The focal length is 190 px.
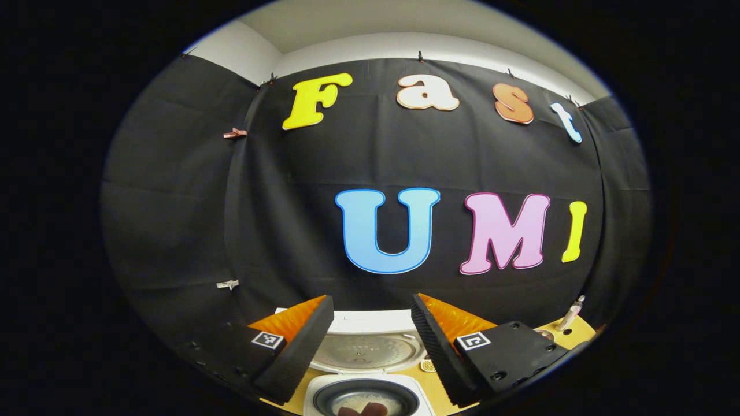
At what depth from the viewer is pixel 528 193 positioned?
1.514 ft

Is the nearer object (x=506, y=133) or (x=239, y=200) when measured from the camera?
(x=506, y=133)

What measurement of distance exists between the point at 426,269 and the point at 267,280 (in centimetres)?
58.8

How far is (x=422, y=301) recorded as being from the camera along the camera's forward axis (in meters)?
0.126

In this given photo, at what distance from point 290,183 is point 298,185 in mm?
35

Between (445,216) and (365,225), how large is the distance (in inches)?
9.64

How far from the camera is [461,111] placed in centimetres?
50.9

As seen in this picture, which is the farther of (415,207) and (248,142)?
(248,142)

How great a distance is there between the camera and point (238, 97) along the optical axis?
1.859 ft

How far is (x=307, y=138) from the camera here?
59.0 cm

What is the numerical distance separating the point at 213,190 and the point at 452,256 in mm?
918

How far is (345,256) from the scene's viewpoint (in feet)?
1.863

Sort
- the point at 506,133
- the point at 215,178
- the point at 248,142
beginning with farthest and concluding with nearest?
1. the point at 248,142
2. the point at 215,178
3. the point at 506,133

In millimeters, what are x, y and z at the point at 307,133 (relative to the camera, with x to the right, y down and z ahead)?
(-228, -322, 591)

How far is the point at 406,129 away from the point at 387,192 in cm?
25.3

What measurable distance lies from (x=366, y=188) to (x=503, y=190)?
449 mm

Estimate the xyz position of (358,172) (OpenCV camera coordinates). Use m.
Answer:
(-0.037, -0.139, 0.564)

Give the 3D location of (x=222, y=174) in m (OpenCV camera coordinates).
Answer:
(-0.614, -0.175, 0.576)

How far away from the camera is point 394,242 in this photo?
54.2 cm

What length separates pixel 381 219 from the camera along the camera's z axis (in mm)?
549

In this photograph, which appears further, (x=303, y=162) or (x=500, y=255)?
(x=303, y=162)

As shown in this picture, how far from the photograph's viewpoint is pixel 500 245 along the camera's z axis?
1.579 ft

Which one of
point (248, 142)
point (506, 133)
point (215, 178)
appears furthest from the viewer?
point (248, 142)
